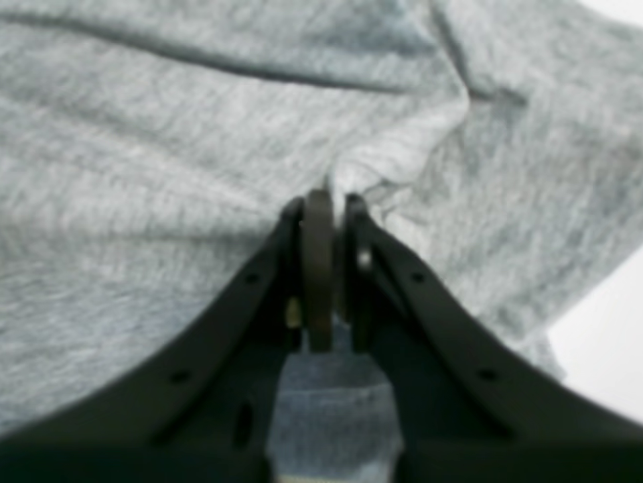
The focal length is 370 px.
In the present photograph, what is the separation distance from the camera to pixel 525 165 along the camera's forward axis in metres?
0.114

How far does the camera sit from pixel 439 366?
6.2 cm

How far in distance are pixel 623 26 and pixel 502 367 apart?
125 mm

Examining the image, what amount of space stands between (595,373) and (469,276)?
0.246ft

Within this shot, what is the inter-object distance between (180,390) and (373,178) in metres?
0.080

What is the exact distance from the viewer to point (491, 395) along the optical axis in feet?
0.171

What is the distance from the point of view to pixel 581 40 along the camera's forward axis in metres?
0.115

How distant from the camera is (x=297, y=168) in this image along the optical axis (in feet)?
0.385

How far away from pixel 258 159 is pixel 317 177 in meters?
0.019

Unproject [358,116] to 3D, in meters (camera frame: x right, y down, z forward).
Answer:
(0.012, -0.039, 0.115)

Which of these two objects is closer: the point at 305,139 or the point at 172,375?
the point at 172,375

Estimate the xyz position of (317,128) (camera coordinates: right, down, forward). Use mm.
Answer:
(-1, -36, 116)

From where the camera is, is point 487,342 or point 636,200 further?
point 636,200

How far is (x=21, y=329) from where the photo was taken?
129 millimetres

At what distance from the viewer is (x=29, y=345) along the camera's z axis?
129mm

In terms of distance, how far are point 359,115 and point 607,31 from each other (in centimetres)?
8.5

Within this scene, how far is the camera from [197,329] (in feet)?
0.226

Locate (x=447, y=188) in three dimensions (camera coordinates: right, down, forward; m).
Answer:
(0.041, -0.017, 0.119)

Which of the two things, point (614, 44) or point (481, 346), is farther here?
point (614, 44)

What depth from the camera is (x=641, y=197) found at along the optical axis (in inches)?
4.40

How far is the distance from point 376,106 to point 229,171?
0.167 ft
